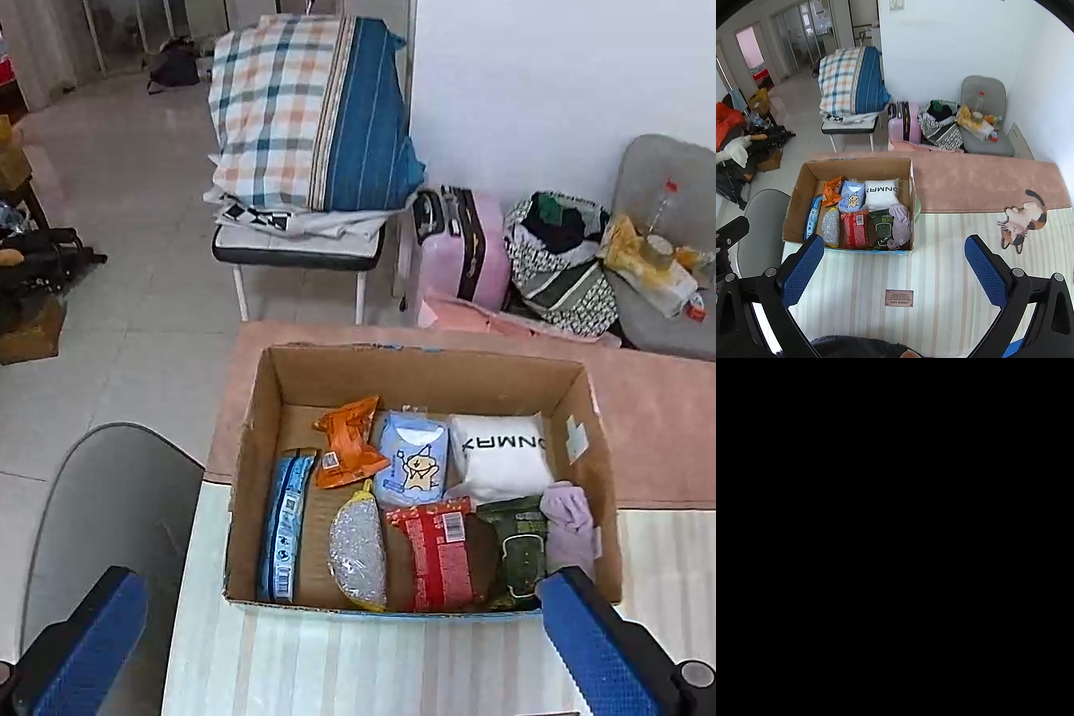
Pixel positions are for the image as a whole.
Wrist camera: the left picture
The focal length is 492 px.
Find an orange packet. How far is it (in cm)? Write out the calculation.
Location: (348, 442)
Endpoints: (342, 406), (353, 483)
Size in pixels = sqrt((353 - 342)^2 + (483 - 406)^2) = 78 px
Actual size ≈ 7.8 cm
Depth = focal length * actual size / size in pixels = 492 * 7.8 / 78 = 49.2 cm
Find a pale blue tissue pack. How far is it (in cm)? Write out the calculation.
Location: (413, 458)
Endpoints: (411, 505), (415, 414)
Size in pixels = sqrt((415 - 411)^2 + (505 - 414)^2) = 91 px
Actual size ≈ 9.6 cm
Depth = focal length * actual size / size in pixels = 492 * 9.6 / 91 = 51.9 cm
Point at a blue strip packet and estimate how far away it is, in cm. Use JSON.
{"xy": [282, 527], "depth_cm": 46.9}
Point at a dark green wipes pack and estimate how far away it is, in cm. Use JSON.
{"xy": [522, 551], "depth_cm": 42.4}
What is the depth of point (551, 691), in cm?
40.5
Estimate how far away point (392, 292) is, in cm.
160.2
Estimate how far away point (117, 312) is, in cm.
162.5
